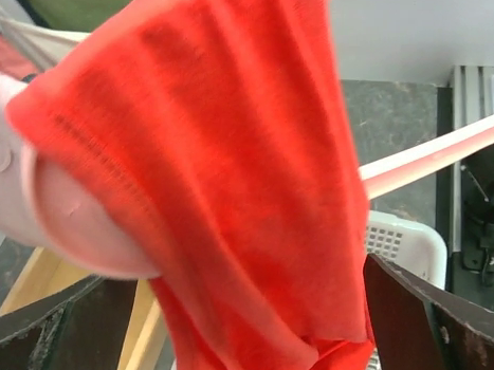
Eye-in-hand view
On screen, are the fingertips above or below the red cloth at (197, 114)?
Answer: below
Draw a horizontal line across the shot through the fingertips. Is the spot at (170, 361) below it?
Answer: yes
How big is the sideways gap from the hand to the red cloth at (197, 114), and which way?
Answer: 1.2 cm left
